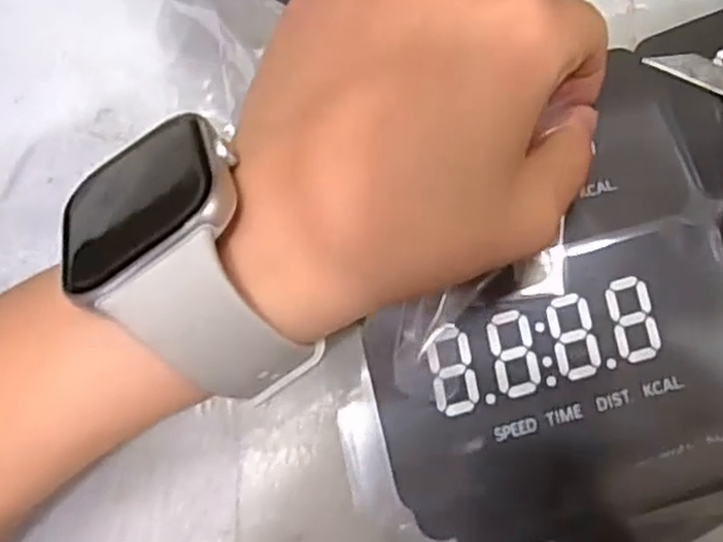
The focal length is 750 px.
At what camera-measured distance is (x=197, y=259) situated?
15.7cm

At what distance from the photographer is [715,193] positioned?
224mm

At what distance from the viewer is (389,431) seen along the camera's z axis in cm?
23.2

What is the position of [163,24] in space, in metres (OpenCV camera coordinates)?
(-0.065, -0.083, 0.250)

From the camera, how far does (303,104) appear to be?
0.166 meters

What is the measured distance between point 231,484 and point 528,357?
96 mm

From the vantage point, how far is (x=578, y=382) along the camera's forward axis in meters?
0.225

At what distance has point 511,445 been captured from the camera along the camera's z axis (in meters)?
0.226

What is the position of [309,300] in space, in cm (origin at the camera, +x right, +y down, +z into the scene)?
(-1.0, 0.5, 16.6)

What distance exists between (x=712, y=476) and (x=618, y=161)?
0.098 metres

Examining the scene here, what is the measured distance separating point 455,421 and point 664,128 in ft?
0.373

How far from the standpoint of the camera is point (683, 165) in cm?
22.7

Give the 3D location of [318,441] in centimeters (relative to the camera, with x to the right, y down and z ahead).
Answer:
(-1.1, 4.9, 23.6)

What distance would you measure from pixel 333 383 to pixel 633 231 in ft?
0.341

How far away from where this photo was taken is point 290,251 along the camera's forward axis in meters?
0.165

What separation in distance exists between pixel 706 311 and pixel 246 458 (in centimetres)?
14.5

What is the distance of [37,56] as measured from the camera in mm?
264
